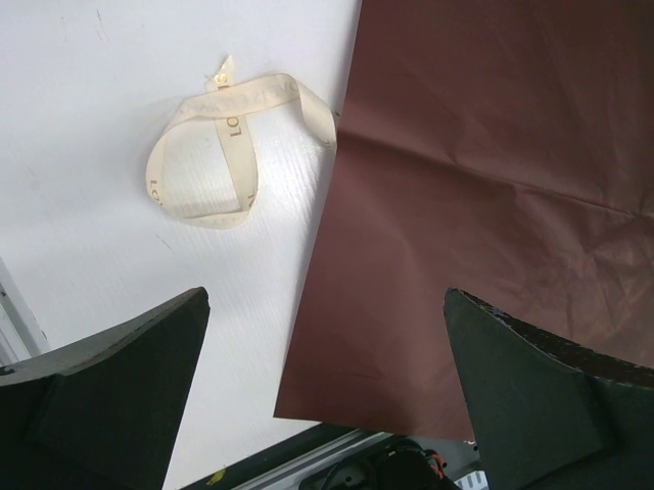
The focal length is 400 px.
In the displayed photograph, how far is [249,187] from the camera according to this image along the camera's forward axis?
13.01 inches

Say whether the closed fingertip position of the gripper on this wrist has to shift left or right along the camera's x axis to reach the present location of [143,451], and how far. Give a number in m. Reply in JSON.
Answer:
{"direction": "left", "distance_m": 0.045}

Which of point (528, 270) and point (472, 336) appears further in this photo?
point (528, 270)

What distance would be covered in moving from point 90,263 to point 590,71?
50.0cm

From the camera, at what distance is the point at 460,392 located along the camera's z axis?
419 millimetres

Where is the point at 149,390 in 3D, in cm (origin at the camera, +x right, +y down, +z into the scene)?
(-4.6, 3.6, 10.2)

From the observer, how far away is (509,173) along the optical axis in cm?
39.7

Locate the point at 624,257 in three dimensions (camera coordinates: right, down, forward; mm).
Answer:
(336, 7, 452)

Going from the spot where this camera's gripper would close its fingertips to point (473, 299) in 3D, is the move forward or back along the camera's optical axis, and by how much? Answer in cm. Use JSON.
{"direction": "back", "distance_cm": 2.2}

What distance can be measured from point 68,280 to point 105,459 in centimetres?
27.4

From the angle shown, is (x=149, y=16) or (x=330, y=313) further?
(x=330, y=313)

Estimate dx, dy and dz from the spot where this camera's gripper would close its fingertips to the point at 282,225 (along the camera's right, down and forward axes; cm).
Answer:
(-3.9, -4.0, 19.6)

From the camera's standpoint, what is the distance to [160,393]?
0.354 feet

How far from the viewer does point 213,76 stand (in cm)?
31.3

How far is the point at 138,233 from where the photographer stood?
1.034 feet

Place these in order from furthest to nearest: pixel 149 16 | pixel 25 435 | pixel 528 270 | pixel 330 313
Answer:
1. pixel 528 270
2. pixel 330 313
3. pixel 149 16
4. pixel 25 435

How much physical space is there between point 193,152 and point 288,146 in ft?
0.25

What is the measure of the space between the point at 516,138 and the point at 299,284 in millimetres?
256

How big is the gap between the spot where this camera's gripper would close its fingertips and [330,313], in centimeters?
22.2

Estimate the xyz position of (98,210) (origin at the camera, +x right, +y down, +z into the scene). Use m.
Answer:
(-0.178, -0.031, 0.305)

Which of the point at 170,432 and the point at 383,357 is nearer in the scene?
the point at 170,432

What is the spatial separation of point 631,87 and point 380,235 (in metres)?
0.32

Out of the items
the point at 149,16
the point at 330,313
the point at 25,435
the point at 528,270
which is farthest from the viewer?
the point at 528,270

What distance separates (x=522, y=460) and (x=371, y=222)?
28.4 centimetres

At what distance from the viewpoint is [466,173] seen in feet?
1.26

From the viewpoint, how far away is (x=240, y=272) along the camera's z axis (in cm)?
34.1

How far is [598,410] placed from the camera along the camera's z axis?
65 mm
